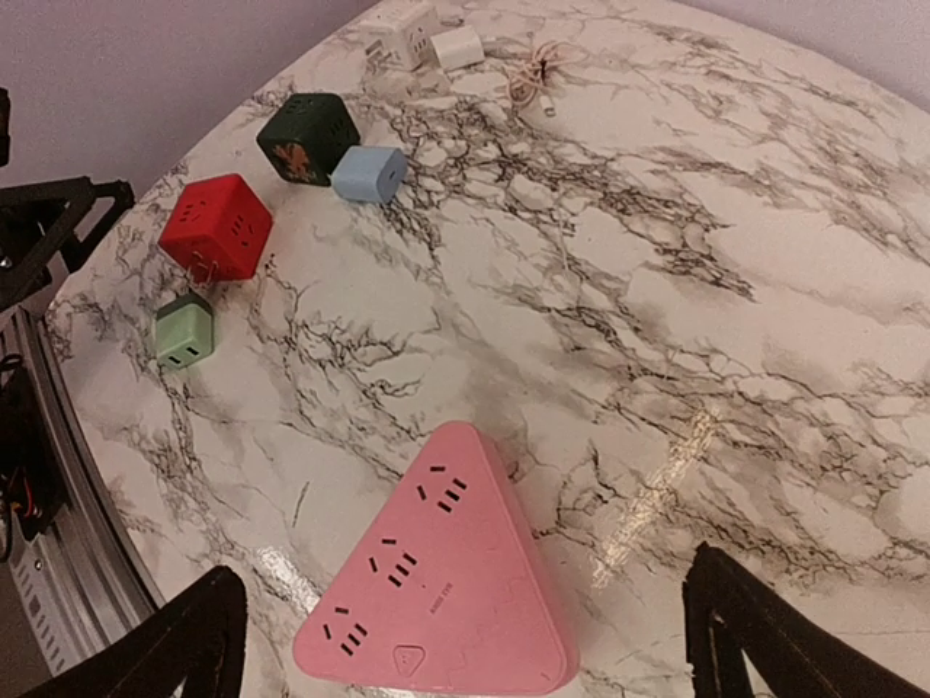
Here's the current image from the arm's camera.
### If the hand sits mid-frame, which side of it, right or left, has less room to spare because of the red plug? Answer in JSON.
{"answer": "left"}

### If the arm was aimed at the dark green socket cube seen at (x=311, y=131) but stopped at the short white two-socket strip seen at (x=457, y=47), on which side of its target did it miss, right or left? Answer in JSON.
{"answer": "right"}

### If a second camera were placed far out along the first camera's view direction, facing back at it, which object would it see as more distant, the pink power strip seen at (x=441, y=604) or the short white two-socket strip seen at (x=457, y=47)? Answer in JSON.
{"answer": "the pink power strip"}

### Suppose a radar at the camera lens pinged once. Would the echo off the pink power strip seen at (x=441, y=604) arrive before the echo off the red plug? Answer in JSON.
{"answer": "yes"}

### If a detector's box for the red plug landed squarely on the pink power strip seen at (x=441, y=604), is the box displaced to the left or right of where it belongs? Answer in JSON.
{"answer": "right"}

### After mirroring the image left-to-right, which would appear higher, the short white two-socket strip seen at (x=457, y=47) or the pink power strip seen at (x=441, y=604)? Answer in JSON.
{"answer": "the short white two-socket strip"}

